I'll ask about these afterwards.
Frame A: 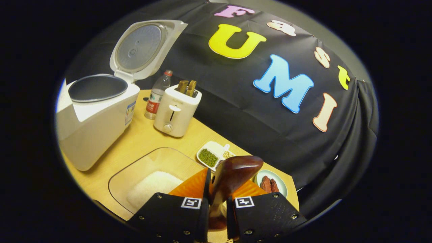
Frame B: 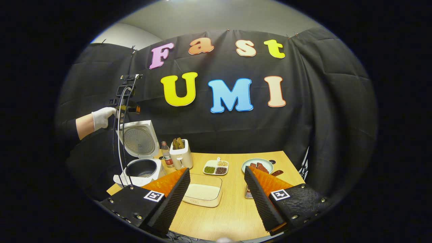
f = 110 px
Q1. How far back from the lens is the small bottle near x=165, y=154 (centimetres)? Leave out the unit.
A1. 61.2

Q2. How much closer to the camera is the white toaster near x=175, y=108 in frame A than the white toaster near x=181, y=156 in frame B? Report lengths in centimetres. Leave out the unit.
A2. 29.7

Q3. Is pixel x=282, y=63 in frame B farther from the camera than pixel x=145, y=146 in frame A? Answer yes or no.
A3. yes

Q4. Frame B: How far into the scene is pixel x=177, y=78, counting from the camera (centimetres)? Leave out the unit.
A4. 78.4

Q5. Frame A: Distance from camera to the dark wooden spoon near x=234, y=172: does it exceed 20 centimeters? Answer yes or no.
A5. no

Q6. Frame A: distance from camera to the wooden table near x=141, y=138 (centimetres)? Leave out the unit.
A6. 26.4

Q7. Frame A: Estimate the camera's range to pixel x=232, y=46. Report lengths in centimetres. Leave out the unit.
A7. 46.9

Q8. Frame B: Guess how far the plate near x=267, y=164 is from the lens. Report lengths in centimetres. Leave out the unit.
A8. 60.8

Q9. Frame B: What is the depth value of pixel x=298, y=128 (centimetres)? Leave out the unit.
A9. 77.1

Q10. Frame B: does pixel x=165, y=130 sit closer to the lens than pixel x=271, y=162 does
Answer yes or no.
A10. no

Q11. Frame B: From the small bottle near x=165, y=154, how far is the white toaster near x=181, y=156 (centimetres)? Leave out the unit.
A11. 12.4

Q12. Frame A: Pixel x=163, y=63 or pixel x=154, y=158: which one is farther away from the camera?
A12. pixel x=163, y=63

